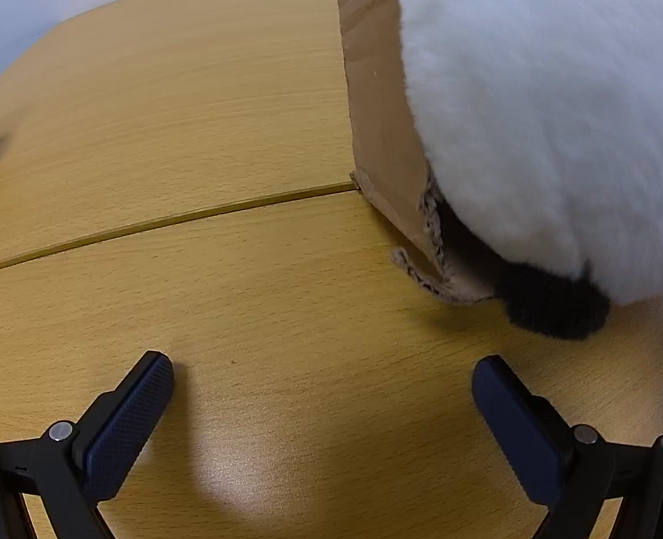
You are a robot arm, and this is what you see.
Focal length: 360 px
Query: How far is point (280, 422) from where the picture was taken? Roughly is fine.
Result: In camera coordinates, point (280, 422) has a depth of 107 mm.
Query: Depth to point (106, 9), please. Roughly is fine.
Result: The distance between the lens and point (106, 9) is 458 mm.
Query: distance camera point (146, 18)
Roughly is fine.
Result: Point (146, 18) appears at a camera distance of 351 mm.
